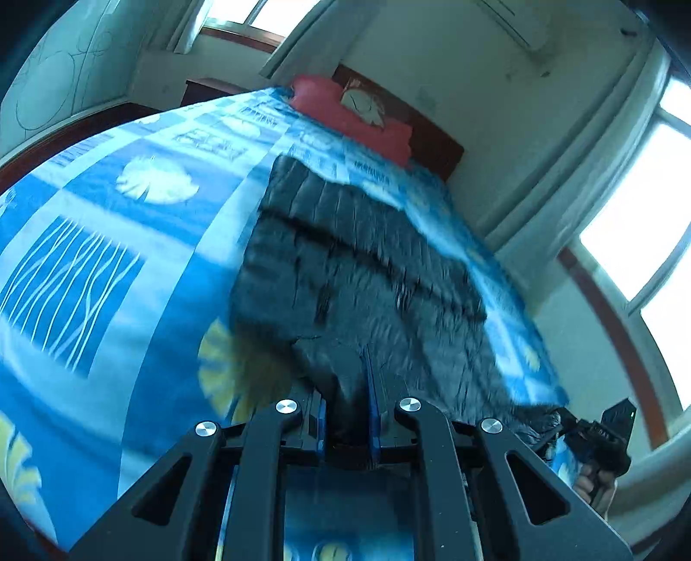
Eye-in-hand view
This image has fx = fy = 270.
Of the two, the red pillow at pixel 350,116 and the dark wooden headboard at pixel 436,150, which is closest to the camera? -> red pillow
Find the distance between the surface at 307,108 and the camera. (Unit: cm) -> 117.1
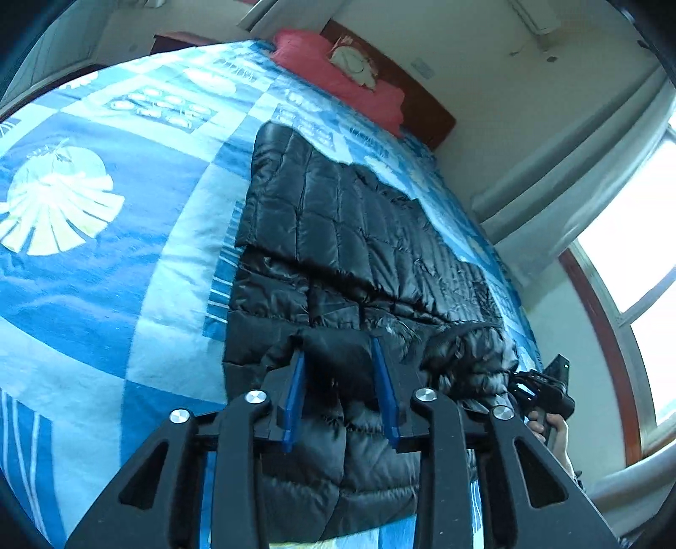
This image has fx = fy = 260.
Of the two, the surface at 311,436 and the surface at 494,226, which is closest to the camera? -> surface at 311,436
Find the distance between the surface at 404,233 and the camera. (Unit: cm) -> 32.9
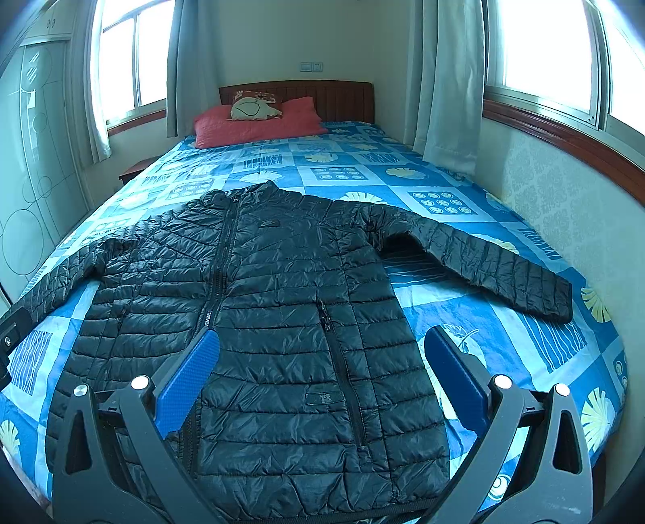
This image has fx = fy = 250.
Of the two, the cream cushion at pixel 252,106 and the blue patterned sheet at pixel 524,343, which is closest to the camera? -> blue patterned sheet
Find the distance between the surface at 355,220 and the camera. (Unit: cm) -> 47.8
